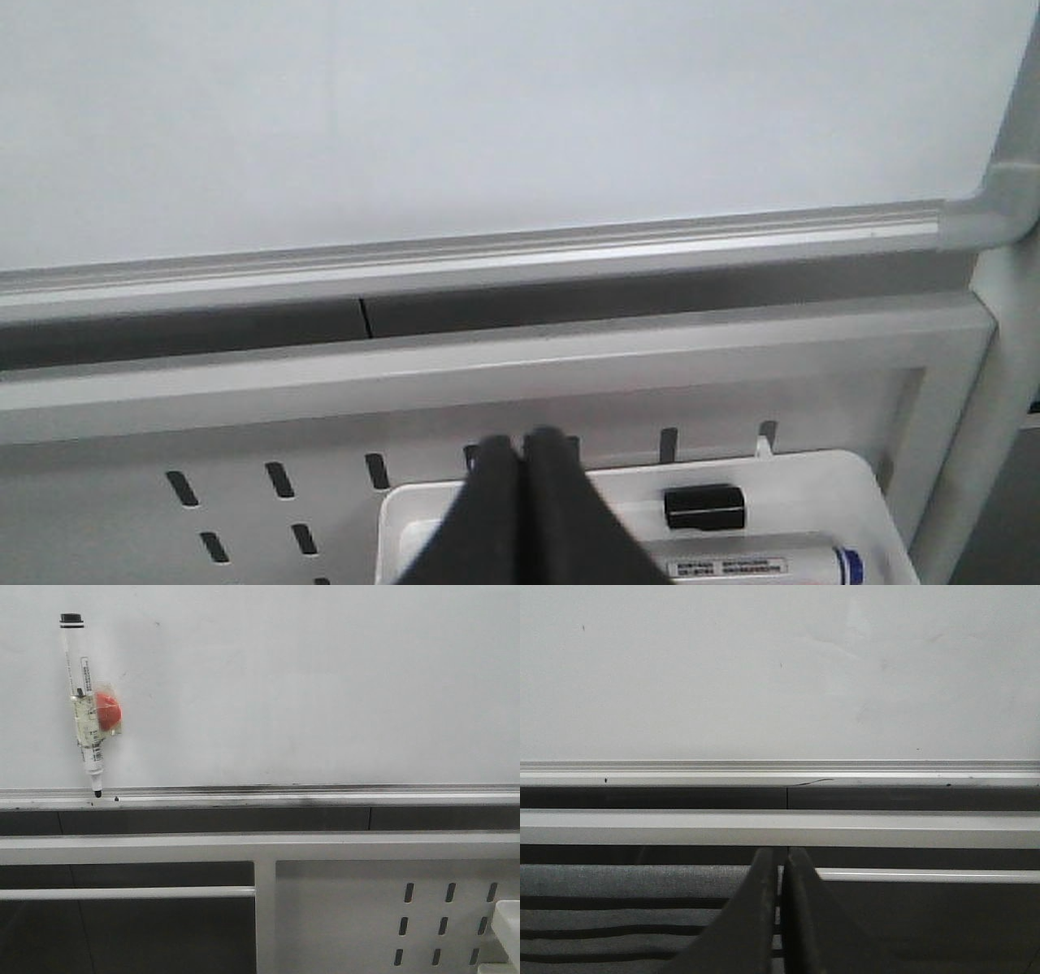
How big is the gap between the gripper tips and the board located at (x=780, y=667)? Tell me briefly. Answer: About 5.5 in from the board located at (x=780, y=667).
